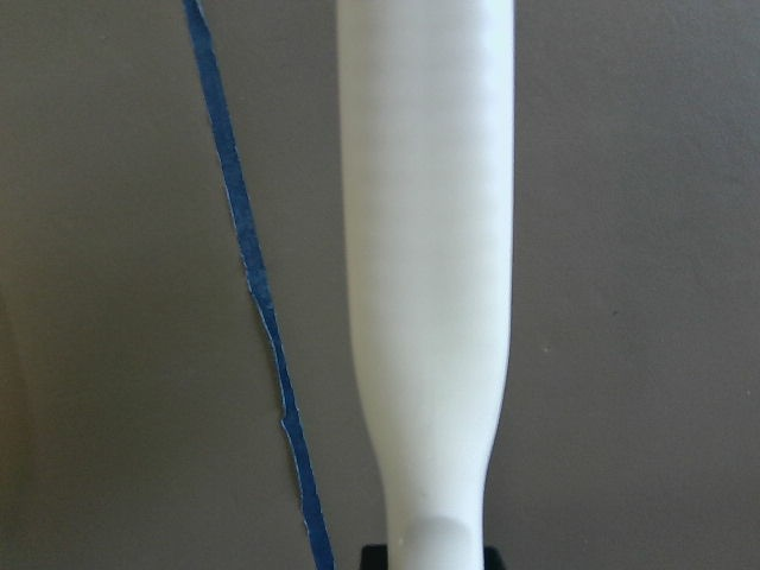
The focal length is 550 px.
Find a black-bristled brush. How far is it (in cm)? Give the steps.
Position in the image: (428, 238)
Endpoints: (348, 285), (511, 285)
Apparent size = 511 - 348 = 163 px
Actual size: about 3.5 cm
Depth = focal length * actual size / apparent size = 550 * 3.5 / 163 = 11.8 cm
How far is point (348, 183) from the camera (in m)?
0.117
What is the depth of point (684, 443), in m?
0.241
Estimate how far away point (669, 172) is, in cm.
22.7
